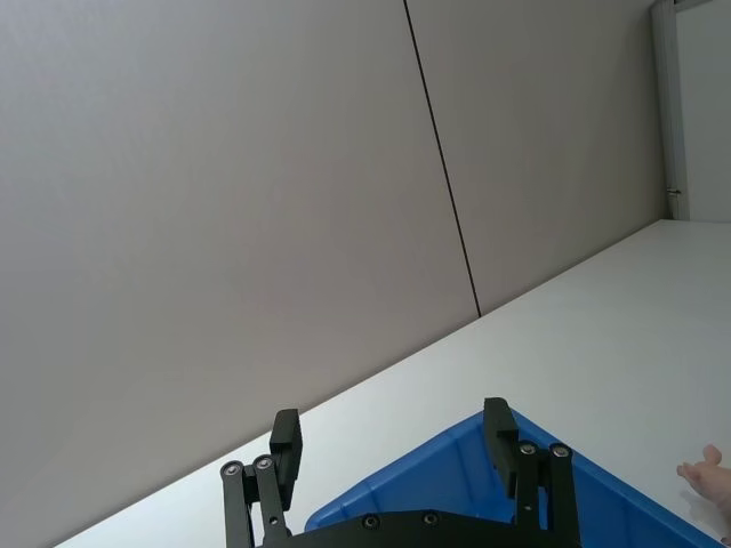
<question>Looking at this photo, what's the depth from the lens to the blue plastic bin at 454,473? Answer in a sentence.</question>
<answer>The distance from the camera to the blue plastic bin at 454,473 is 0.336 m.</answer>
